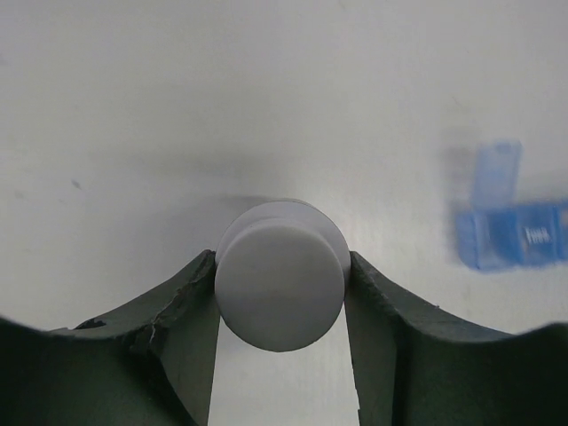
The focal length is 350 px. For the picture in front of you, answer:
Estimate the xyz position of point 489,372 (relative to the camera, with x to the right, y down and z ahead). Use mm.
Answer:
(28, 21, 47)

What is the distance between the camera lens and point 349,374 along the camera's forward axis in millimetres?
230

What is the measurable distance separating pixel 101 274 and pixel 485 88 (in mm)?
286

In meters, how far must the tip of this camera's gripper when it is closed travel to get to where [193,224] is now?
0.095

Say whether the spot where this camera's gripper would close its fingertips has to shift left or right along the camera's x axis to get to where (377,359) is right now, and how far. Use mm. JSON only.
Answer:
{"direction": "right", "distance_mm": 25}

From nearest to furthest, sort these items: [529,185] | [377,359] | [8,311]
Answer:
[377,359] → [8,311] → [529,185]

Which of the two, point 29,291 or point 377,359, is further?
point 29,291

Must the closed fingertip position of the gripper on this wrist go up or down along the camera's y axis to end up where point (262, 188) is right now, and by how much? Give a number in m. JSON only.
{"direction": "up", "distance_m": 0.036}

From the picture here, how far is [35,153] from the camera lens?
0.711ft

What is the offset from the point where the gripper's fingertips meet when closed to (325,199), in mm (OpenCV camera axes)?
(27, -29, 81)

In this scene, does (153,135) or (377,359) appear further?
(153,135)

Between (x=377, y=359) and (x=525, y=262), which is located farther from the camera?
(x=525, y=262)

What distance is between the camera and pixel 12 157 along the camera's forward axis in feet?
0.708

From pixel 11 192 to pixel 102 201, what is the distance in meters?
0.056

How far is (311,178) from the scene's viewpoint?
9.04 inches

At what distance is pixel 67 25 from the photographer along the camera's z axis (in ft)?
0.719

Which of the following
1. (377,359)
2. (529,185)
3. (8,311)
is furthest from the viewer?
(529,185)

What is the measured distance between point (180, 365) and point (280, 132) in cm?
17.1

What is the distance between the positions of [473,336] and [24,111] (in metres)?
0.266

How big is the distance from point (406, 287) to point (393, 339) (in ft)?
0.549

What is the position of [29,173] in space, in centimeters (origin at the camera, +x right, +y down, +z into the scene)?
(-16.0, -2.7, 21.6)

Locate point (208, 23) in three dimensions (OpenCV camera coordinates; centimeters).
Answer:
(-5.0, -12.6, 22.6)

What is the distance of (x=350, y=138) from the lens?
23.2 centimetres

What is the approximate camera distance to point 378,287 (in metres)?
0.101

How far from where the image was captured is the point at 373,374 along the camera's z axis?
9.6 centimetres

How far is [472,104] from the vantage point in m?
0.239

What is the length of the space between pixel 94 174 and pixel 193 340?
0.166 meters
